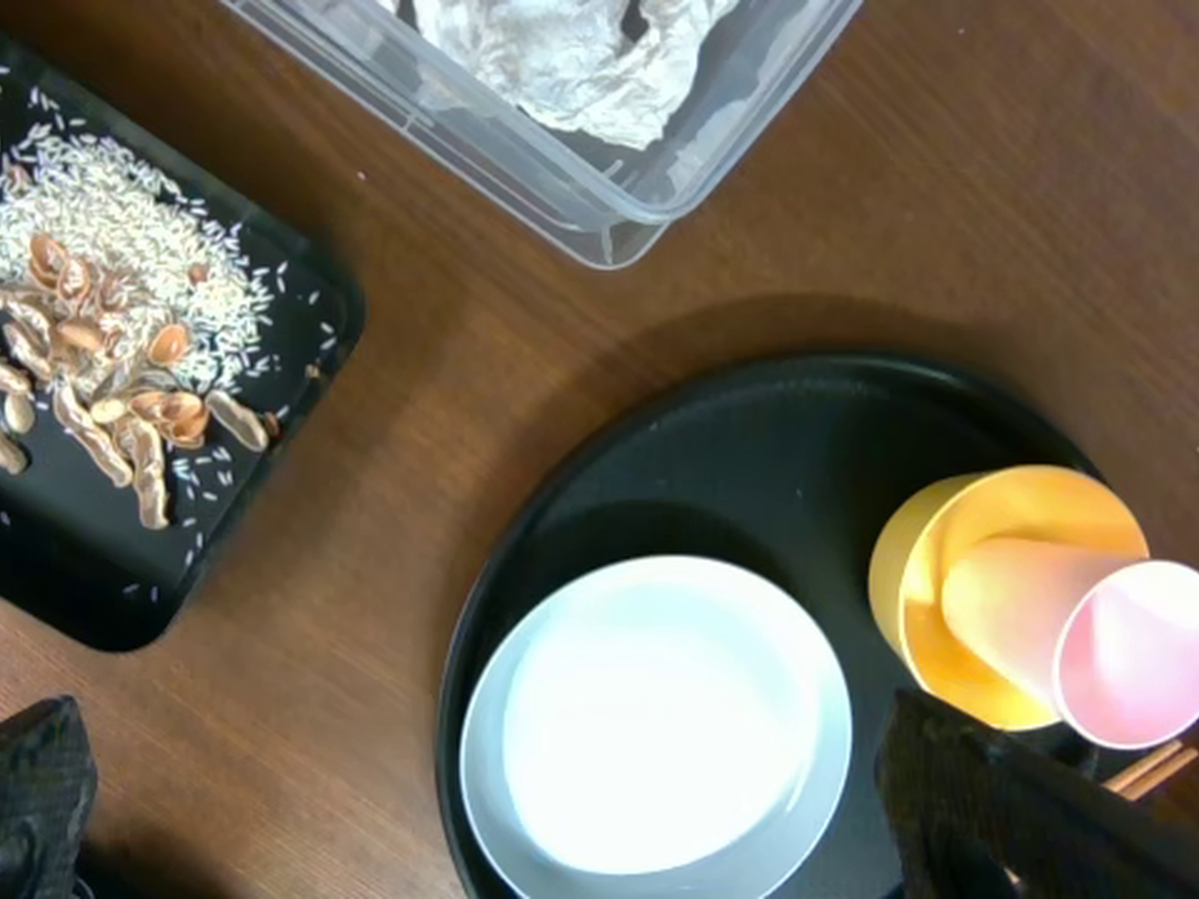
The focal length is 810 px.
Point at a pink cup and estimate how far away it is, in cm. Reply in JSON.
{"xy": [1097, 625], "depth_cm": 31.7}
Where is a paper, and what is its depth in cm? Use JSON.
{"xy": [598, 83], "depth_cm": 34.3}
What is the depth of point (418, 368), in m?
0.36
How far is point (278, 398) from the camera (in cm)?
35.6
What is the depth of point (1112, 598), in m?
0.32
